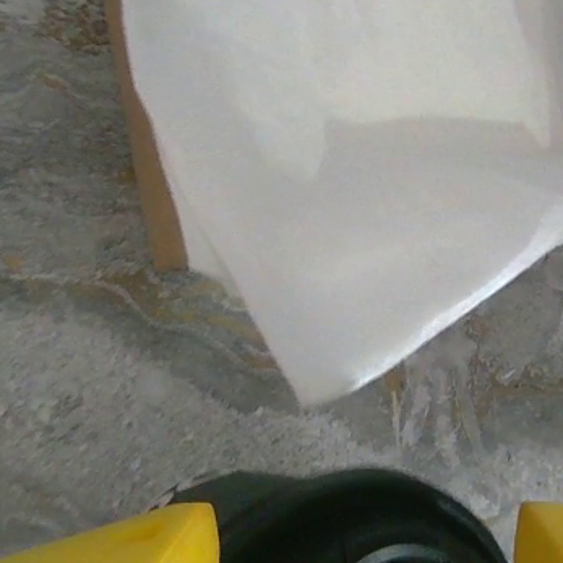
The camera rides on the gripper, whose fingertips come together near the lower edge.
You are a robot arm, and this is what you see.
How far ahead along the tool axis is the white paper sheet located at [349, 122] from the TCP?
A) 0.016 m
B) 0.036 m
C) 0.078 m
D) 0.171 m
D) 0.171 m
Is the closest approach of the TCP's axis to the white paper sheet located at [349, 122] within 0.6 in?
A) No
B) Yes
A) No
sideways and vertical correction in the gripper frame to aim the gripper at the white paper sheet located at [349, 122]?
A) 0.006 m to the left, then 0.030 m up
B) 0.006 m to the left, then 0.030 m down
A) 0.006 m to the left, then 0.030 m up
